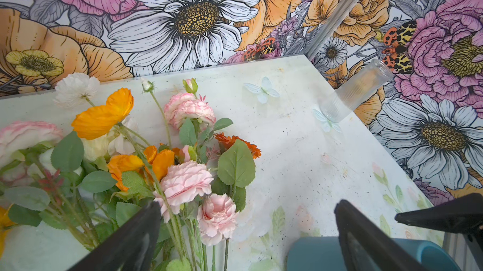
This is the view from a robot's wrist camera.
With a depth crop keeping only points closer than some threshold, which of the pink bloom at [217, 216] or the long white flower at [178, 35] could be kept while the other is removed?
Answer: The pink bloom
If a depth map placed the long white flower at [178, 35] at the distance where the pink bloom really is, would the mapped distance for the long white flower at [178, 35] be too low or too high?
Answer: Too low
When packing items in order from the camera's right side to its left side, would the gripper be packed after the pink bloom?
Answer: No
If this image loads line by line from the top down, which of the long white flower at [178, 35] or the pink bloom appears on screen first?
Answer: The long white flower
